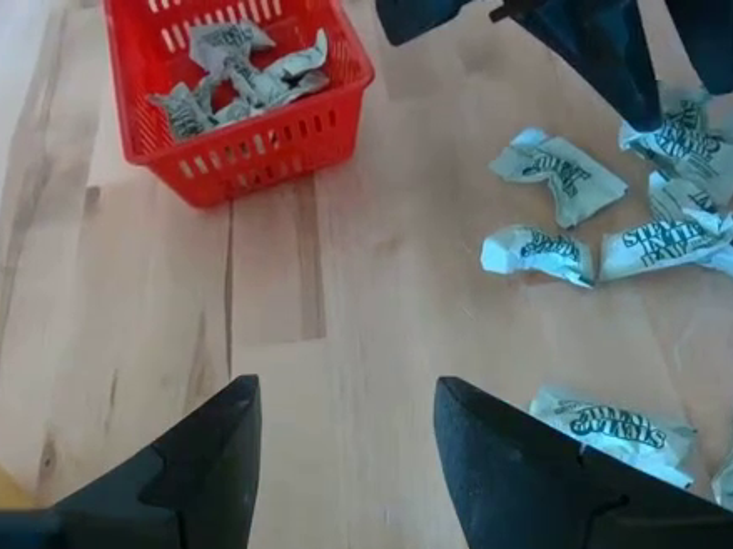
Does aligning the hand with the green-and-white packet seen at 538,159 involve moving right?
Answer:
yes
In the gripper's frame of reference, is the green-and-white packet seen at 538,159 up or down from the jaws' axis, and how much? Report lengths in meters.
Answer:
up: 0.034
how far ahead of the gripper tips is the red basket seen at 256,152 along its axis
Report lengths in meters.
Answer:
0.161
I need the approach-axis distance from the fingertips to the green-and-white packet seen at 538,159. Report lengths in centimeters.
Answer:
16.5
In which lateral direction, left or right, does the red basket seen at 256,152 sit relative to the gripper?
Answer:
left
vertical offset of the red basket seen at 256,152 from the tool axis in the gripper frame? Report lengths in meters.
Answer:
up: 0.037
